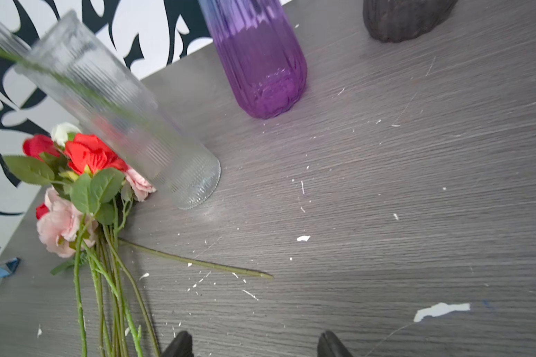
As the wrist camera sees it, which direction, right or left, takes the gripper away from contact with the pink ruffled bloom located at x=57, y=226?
right
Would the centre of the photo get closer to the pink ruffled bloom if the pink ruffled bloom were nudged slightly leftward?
no
